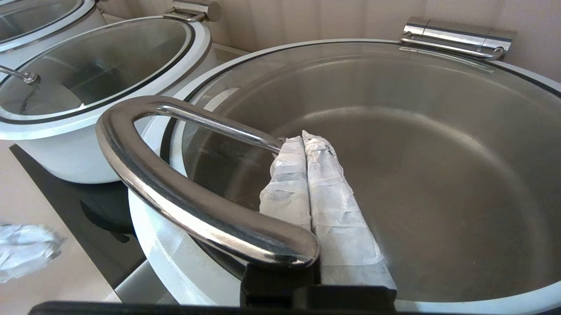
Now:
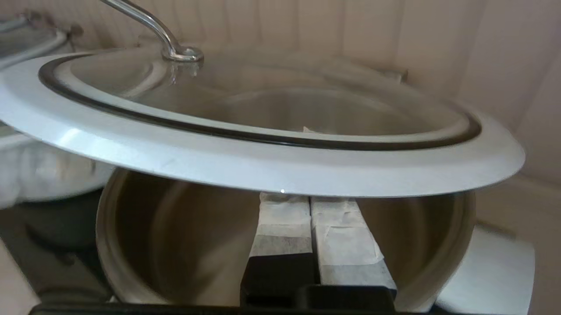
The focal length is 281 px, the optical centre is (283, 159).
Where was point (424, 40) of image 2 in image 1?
out of view
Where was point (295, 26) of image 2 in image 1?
out of view
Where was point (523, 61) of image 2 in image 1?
out of view
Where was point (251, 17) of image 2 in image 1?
out of view
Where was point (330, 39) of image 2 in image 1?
out of view
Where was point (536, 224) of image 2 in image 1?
out of view
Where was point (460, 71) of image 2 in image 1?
out of view
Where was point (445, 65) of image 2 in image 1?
out of view
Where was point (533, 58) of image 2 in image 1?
out of view
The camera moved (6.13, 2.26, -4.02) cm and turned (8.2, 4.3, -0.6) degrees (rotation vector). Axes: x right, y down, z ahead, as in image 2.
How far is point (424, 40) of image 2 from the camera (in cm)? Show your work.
Match in image 1: out of view, so can't triangulate
Depth: about 33.2 cm
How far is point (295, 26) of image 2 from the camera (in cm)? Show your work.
Match in image 1: out of view, so can't triangulate
Depth: about 42.9 cm
